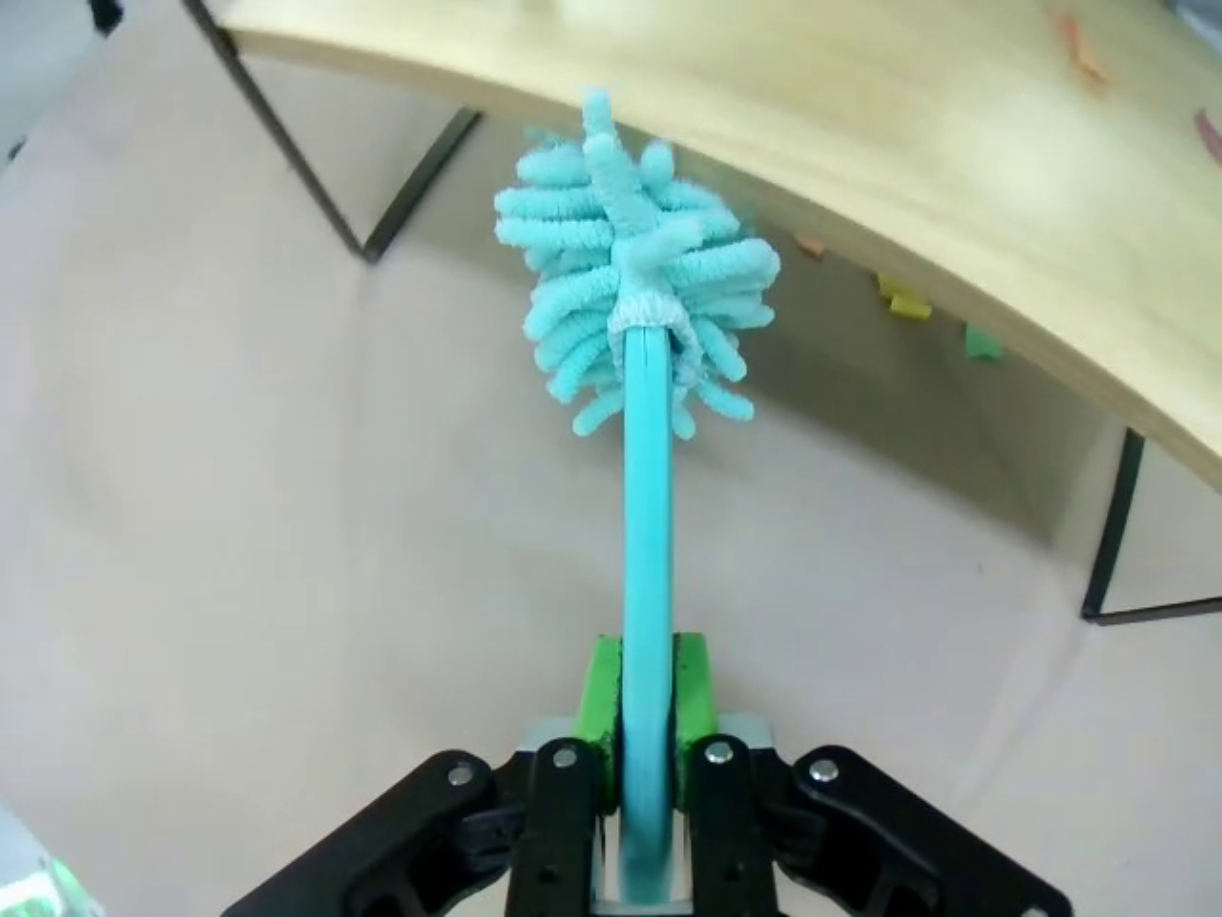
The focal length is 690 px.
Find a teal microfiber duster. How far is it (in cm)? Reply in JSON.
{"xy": [634, 247], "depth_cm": 13.7}
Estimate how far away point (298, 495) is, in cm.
30.2
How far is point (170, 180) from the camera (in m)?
0.346
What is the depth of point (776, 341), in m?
0.306
